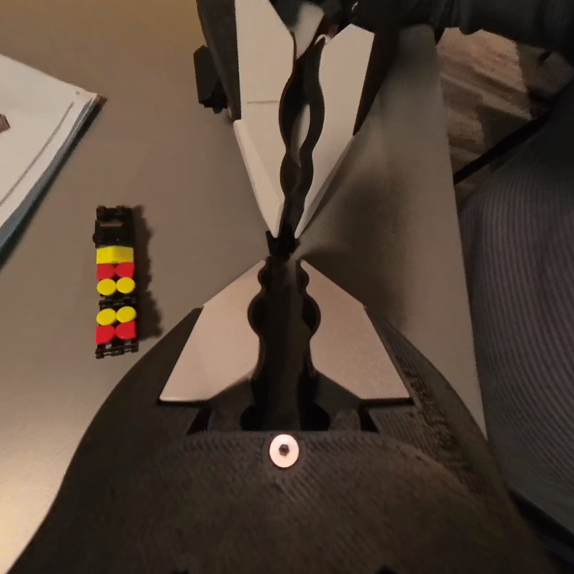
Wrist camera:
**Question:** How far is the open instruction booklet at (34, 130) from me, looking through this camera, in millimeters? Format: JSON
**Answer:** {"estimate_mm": 129}

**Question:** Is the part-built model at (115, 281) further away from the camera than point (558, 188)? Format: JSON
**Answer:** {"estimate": false}

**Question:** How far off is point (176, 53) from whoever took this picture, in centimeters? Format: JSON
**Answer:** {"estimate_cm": 16.9}

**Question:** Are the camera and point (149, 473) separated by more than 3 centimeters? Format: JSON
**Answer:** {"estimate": true}

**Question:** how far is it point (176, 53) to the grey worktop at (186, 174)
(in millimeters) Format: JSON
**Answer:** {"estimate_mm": 96}

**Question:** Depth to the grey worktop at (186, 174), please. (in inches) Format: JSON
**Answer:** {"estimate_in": 6.0}

